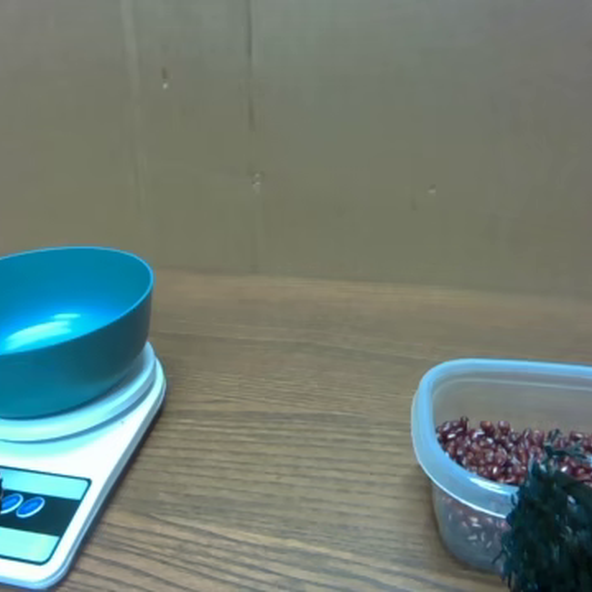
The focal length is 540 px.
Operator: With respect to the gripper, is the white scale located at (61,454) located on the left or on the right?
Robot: left
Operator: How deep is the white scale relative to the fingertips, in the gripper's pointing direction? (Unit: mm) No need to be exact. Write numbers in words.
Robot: one hundred ninety-three millimetres
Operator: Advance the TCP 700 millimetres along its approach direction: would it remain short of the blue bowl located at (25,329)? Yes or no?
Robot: no
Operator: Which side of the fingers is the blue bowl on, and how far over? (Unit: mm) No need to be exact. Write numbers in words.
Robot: left one hundred ninety-seven millimetres
